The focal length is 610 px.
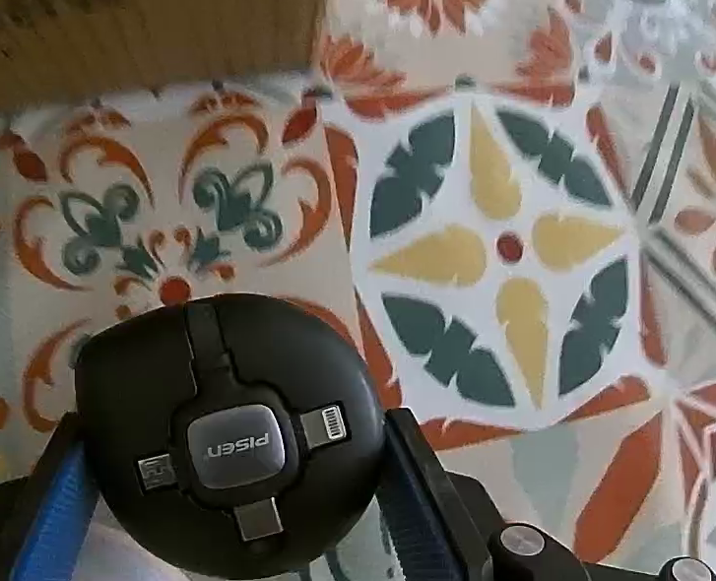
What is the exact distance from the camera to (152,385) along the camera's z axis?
97 millimetres

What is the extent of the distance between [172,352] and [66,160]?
0.09 meters

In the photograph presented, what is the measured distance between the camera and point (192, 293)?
15.0 centimetres

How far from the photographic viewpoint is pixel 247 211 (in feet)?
0.51

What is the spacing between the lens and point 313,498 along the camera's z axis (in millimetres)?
99

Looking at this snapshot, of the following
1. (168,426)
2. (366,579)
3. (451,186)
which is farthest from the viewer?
(451,186)

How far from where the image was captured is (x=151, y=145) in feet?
0.51

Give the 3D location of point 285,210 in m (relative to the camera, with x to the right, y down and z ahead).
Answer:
(-0.019, -0.021, 0.158)

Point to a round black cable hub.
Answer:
(227, 438)

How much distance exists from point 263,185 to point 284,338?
2.64 inches

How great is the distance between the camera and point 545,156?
172 millimetres

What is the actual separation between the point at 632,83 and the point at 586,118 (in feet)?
0.09

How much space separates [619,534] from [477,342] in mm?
73

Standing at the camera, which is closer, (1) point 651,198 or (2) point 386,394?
(2) point 386,394

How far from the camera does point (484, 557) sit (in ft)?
0.25

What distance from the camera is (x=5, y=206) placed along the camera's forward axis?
147mm

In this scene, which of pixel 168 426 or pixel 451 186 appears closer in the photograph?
pixel 168 426

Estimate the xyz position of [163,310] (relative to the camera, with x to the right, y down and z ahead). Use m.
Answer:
(-0.034, 0.004, 0.103)
